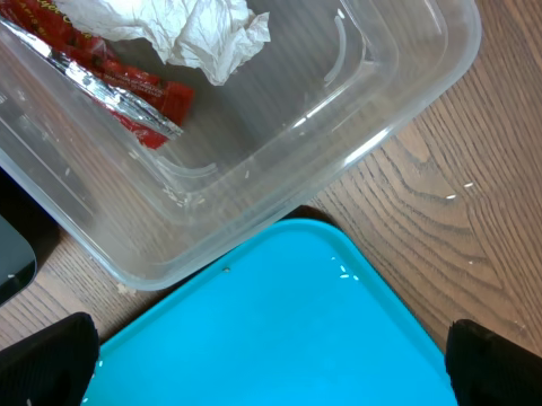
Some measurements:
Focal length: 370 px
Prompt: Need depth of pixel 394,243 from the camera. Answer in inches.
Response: 11.0 inches

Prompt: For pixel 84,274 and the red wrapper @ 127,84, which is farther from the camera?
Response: pixel 84,274

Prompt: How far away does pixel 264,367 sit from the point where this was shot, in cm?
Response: 30.7 centimeters

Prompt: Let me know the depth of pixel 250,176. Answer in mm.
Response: 259 millimeters

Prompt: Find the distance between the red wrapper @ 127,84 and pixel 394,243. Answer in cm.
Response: 21.4 centimeters

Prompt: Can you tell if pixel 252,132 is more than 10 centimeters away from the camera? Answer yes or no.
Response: yes

